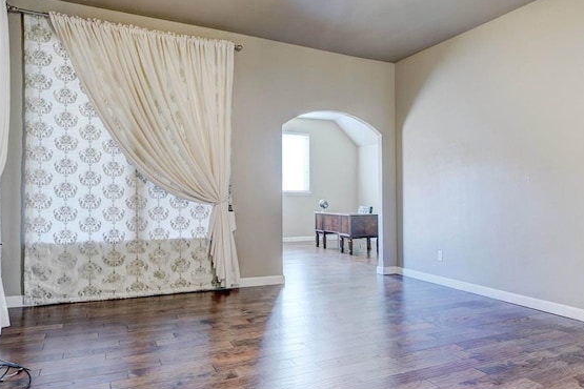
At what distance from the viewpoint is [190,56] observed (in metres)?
4.31

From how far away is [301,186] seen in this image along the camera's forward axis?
10050mm

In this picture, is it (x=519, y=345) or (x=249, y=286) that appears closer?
(x=519, y=345)

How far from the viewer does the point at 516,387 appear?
2.13m

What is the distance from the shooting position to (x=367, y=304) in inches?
151

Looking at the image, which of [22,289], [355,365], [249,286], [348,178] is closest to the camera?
[355,365]

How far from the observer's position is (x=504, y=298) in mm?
4024

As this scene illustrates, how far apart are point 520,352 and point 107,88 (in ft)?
14.0

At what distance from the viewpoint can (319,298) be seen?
4.09m

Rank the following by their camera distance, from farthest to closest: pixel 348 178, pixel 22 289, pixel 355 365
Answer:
pixel 348 178 > pixel 22 289 > pixel 355 365

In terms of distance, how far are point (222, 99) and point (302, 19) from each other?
48.4 inches

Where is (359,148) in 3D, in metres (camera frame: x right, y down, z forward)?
(1.85, -1.26, 10.69)

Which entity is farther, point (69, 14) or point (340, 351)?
point (69, 14)

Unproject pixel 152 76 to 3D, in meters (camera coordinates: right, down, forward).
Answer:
(-1.48, -1.25, 4.10)

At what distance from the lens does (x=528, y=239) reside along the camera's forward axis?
3818mm

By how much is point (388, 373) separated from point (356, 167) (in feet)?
28.5

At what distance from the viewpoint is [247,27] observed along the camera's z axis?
4462 millimetres

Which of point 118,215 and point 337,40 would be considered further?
point 337,40

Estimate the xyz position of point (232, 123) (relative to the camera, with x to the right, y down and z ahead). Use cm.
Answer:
(-71, -84, 459)

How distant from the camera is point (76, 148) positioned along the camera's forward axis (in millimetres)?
3886

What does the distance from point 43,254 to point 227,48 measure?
2929 mm

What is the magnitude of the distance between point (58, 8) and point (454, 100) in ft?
14.4

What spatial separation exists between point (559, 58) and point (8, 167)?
5.25 m
